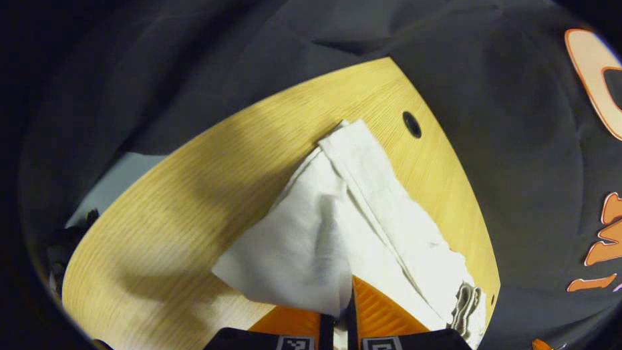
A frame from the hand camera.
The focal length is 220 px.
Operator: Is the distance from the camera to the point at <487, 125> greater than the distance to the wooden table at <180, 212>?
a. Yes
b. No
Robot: a.
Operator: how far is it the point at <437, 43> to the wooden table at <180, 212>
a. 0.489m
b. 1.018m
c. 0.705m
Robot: a.
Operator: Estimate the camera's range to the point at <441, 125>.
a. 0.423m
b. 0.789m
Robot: a.
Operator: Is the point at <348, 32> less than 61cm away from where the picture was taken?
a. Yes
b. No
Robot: a.
